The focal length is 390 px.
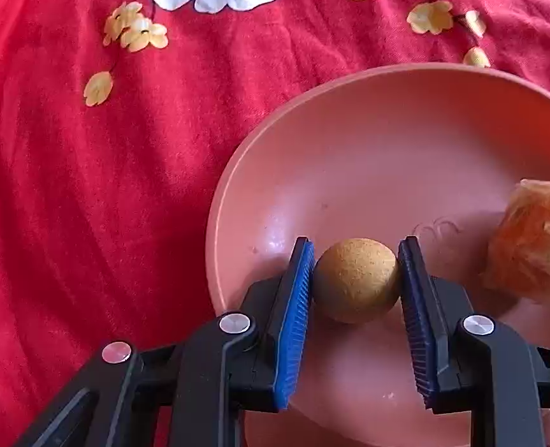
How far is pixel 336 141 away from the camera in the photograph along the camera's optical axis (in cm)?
13.5

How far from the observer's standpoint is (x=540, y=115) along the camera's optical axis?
0.127m

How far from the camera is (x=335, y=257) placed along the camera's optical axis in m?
0.111

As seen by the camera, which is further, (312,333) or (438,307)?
(312,333)

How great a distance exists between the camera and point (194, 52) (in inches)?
6.37

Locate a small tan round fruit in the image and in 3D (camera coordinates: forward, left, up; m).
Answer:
(355,280), at (0.106, -0.022, -0.016)

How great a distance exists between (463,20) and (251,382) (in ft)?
0.585

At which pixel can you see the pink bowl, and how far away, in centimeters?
(291, 158), 13.2 centimeters

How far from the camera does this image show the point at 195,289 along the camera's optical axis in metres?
0.129

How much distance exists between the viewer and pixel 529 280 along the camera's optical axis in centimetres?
10.2

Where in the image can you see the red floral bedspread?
(4,132)

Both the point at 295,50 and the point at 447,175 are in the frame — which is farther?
the point at 295,50

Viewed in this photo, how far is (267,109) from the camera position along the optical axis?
0.153 m

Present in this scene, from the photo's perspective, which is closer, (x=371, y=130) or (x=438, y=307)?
(x=438, y=307)

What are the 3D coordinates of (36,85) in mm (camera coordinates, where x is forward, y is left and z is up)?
(166, 126, 62)

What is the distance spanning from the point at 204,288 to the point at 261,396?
61mm

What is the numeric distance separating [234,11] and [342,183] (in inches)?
4.02

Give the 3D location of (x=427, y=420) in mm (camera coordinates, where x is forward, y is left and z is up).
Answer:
(105, -43, -63)

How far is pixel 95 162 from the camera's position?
5.73 inches

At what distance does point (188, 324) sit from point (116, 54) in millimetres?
124
